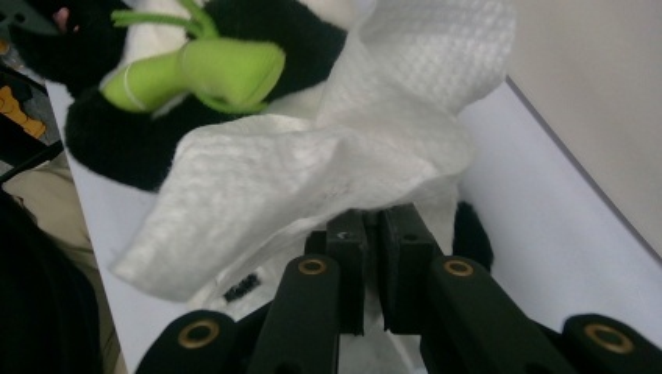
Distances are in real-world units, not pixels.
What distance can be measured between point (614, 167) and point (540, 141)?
40 mm

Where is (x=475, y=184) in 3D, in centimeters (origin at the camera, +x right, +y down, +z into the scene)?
(9.1, -0.1, 21.4)

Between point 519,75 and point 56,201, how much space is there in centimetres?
42.1

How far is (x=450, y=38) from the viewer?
0.092 meters

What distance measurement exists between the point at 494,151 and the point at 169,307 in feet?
0.756

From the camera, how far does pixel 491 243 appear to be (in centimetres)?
20.5

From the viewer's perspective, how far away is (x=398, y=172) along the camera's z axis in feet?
0.304

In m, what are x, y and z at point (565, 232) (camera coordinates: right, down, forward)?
(0.141, 0.028, 0.201)

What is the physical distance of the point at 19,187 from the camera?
34.6 centimetres

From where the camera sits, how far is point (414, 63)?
9.3 cm

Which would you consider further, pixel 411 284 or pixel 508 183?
pixel 508 183

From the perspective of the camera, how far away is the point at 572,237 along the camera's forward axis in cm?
20.0

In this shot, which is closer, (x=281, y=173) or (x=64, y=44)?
(x=281, y=173)

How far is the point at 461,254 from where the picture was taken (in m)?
0.204

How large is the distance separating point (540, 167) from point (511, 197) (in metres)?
0.027

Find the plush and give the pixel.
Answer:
[141,141]

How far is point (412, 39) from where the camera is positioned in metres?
0.094

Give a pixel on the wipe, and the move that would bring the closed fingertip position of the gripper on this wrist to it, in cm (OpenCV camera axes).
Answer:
(313,164), offset (-1.3, -1.2, -2.7)

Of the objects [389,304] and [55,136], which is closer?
[389,304]
